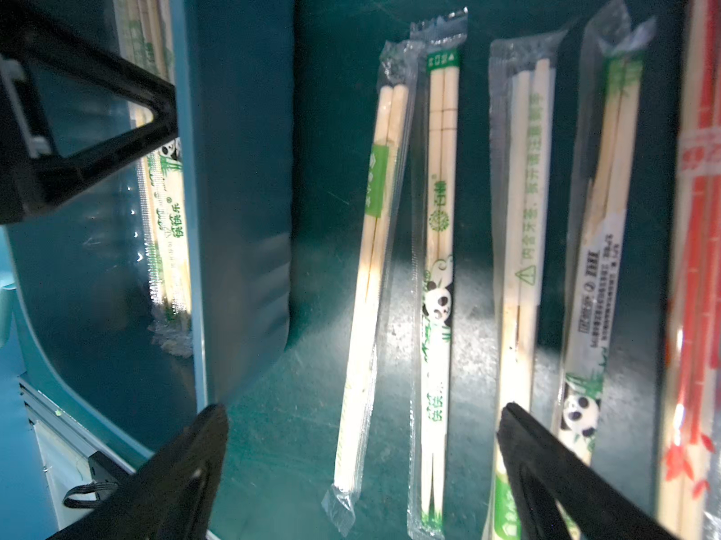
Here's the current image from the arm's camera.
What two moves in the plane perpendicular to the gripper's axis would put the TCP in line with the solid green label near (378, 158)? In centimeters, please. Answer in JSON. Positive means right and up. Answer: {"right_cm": 0.9, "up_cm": 6.6}
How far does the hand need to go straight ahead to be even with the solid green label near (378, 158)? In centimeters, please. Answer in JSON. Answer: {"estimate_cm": 6.8}
